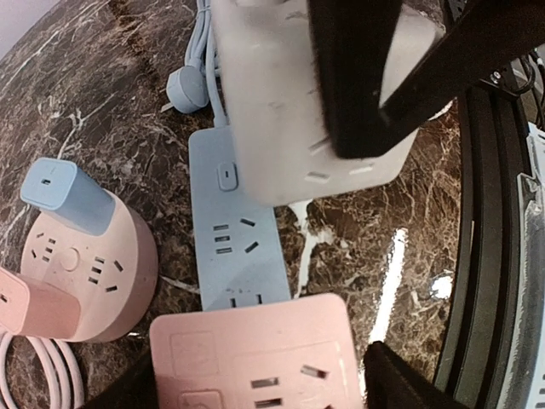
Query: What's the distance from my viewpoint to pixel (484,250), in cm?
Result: 16.1 centimeters
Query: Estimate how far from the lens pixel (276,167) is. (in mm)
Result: 76 millimeters
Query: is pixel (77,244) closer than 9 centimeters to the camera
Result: no
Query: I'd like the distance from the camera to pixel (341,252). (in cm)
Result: 17.1 centimeters
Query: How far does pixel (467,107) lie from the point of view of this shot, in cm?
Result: 20.9 centimeters
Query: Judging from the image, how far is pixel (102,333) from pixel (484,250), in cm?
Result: 24.7 centimeters
